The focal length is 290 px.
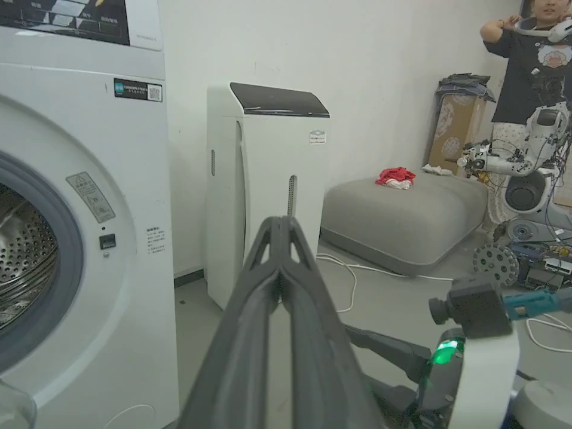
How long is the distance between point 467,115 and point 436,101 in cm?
25.3

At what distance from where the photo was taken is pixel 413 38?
5.479ft

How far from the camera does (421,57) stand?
5.854 ft

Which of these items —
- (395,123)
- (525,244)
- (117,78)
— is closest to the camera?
(117,78)

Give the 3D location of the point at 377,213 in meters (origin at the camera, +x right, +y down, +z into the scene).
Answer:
(0.396, -0.006, 1.278)

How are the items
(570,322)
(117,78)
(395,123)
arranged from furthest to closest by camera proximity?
(395,123), (570,322), (117,78)

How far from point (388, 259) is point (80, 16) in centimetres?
126.6

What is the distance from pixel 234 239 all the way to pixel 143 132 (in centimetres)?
53.8

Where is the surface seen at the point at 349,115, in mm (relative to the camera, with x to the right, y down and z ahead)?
(324, -516, 1500)

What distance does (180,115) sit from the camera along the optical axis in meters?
0.952

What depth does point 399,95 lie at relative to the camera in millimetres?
1754

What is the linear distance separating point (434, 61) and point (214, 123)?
1.764 m

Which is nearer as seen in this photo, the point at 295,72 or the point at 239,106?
the point at 239,106

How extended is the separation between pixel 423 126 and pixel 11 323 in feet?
7.542

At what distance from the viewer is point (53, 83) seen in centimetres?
34.0

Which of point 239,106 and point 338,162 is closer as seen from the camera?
point 239,106

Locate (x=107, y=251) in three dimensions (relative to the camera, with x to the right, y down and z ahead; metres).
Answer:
(-0.280, 0.059, 0.454)

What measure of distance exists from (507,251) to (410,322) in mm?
603

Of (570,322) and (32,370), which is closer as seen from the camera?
(32,370)

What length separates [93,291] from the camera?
459 millimetres

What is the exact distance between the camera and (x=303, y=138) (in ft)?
2.879

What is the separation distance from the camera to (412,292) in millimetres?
1202

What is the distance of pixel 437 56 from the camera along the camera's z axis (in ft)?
6.294
